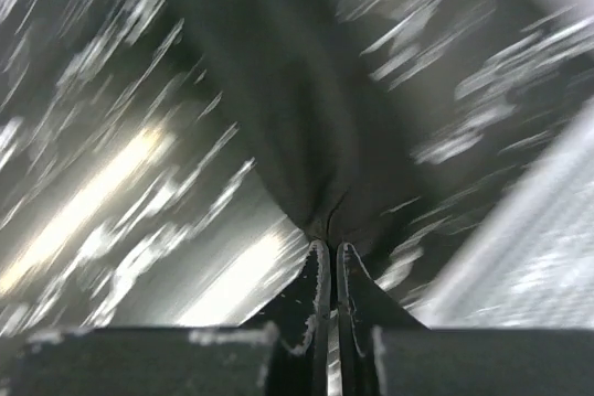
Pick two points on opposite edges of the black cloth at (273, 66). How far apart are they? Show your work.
True size ≈ 14.3 cm
Edges: (222, 102), (337, 23)
Size in pixels = √((337 - 222)² + (102 - 23)²) = 140 px
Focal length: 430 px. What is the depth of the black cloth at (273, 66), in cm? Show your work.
Distance = focal length × true size / size in pixels = 430 × 14.3 / 140 = 43.9 cm
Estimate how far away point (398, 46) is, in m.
0.446
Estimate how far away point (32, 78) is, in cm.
41.7
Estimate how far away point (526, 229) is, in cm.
44.8
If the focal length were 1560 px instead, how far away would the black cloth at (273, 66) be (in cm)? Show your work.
Distance = focal length × true size / size in pixels = 1560 × 14.3 / 140 = 159.3 cm
